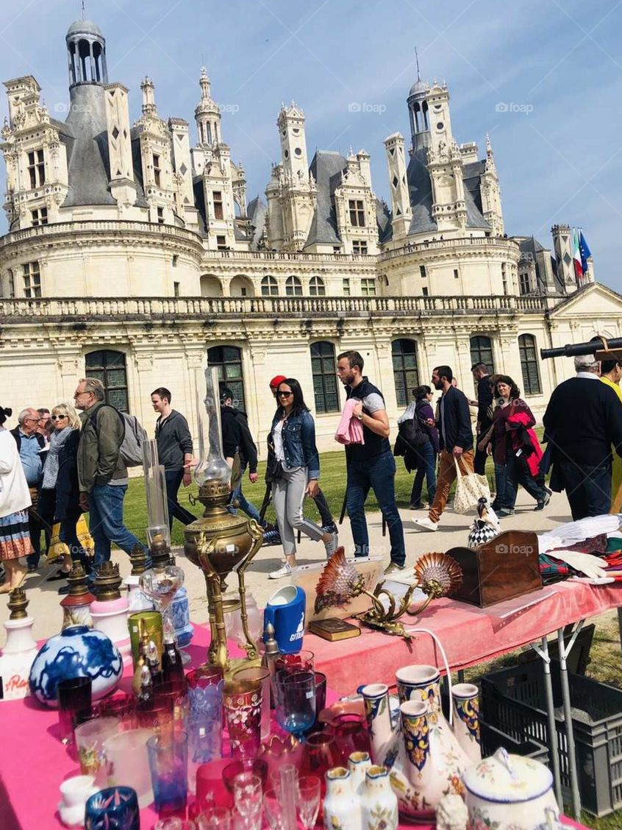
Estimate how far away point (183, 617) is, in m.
2.994
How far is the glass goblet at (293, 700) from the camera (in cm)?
200.0
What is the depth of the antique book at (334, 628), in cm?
282.4
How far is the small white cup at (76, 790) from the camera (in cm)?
174.0
